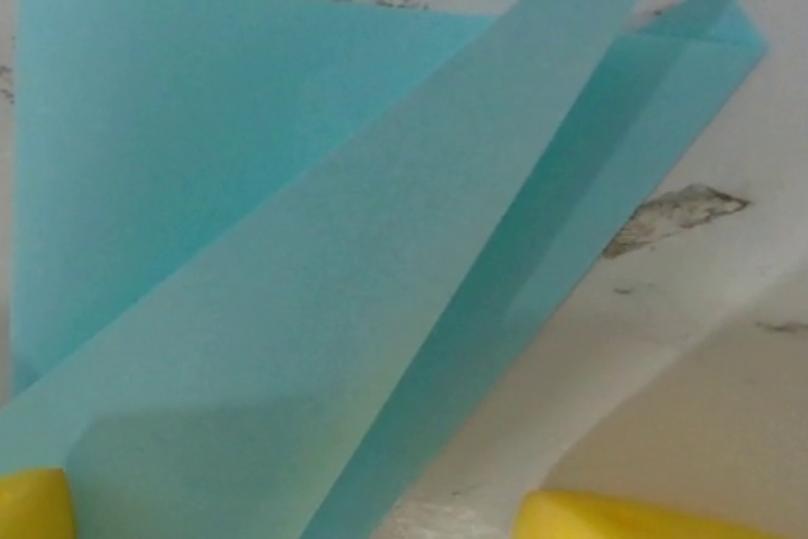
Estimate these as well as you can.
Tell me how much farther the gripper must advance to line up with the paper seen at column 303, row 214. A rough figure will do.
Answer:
9 mm
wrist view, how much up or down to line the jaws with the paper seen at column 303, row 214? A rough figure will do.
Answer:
37 mm up
